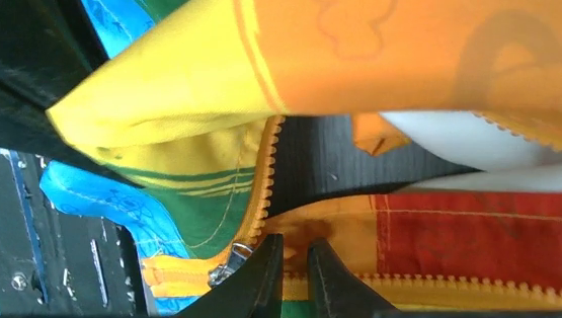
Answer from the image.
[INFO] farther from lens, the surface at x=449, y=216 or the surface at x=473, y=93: the surface at x=449, y=216
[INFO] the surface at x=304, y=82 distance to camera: 0.07 m
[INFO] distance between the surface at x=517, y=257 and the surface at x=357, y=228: 0.05 m
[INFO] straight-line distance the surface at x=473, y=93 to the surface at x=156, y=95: 0.05 m
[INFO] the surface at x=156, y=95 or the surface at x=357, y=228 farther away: the surface at x=357, y=228
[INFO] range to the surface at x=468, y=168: 0.15 m
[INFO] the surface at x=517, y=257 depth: 0.13 m
